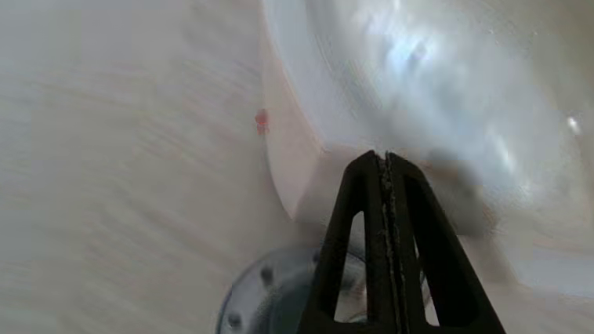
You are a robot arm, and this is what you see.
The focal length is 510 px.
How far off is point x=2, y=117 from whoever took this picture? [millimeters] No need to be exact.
Roughly 378 millimeters from the viewpoint.

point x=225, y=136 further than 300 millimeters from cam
yes

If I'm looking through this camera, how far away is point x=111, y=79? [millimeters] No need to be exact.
It's roughly 385 millimeters from the lens.

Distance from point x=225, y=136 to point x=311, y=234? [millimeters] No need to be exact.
They're about 96 millimeters apart.

